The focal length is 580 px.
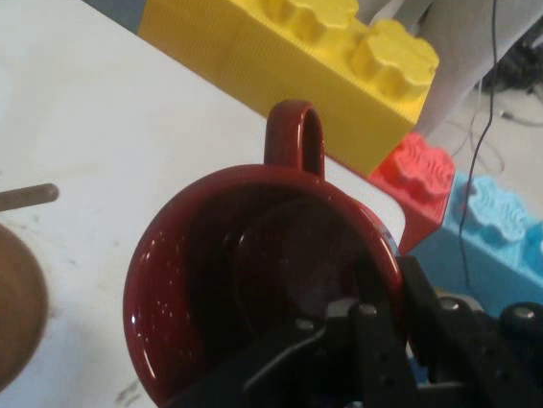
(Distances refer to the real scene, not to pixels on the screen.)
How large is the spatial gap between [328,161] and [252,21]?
32.5 centimetres

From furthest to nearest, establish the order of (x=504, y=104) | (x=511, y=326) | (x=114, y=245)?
(x=504, y=104) → (x=114, y=245) → (x=511, y=326)

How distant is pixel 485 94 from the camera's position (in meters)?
1.82

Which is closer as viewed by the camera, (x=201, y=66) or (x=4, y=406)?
(x=4, y=406)

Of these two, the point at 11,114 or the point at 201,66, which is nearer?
the point at 11,114

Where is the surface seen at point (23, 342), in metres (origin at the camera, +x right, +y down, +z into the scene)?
(-0.160, 0.090, 0.385)

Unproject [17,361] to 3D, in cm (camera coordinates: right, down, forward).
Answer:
(-16.2, 10.1, 38.0)

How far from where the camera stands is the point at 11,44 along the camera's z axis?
1.699ft

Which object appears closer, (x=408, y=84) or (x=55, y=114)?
(x=55, y=114)

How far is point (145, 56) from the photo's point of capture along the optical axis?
576 mm

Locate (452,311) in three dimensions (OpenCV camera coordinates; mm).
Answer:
(44, 26, 140)

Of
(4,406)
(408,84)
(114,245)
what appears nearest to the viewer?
(4,406)

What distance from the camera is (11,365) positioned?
377 mm

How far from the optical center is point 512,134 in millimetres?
1762

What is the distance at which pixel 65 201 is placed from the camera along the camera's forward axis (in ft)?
1.51

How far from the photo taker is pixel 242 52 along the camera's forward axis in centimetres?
86.8

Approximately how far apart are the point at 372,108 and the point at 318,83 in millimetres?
88

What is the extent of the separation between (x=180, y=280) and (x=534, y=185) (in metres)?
1.66

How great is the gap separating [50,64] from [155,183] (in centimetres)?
14.6

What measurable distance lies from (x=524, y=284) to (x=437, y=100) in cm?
35.7

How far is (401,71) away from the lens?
32.59 inches

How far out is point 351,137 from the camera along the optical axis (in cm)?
90.2

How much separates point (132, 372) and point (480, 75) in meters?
0.82
